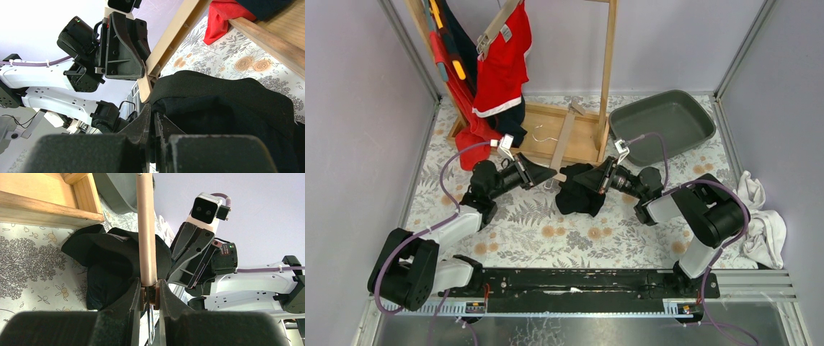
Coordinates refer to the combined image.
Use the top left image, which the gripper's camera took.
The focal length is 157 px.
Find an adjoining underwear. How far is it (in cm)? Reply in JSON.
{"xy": [230, 108], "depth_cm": 13.0}
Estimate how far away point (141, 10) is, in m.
0.637
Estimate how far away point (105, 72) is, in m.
0.235
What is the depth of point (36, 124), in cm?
74.2
